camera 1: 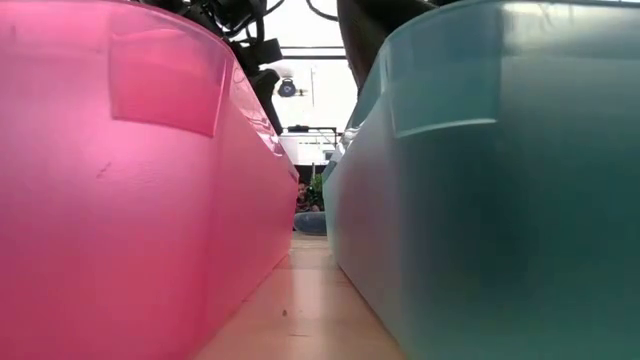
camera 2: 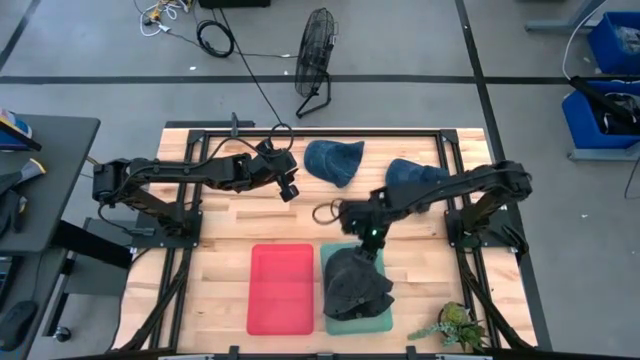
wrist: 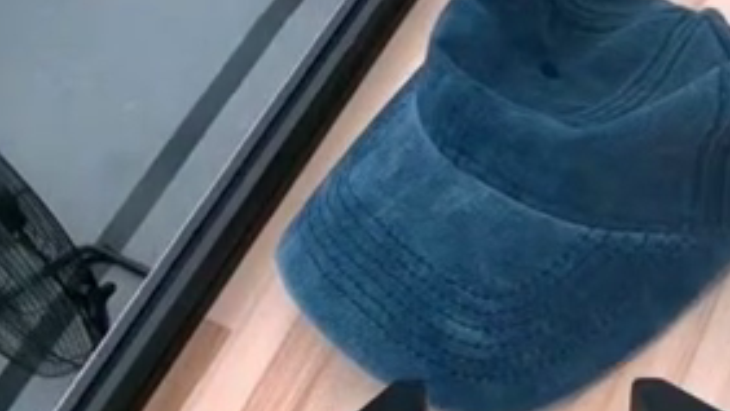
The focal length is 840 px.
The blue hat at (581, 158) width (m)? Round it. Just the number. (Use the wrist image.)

0.13

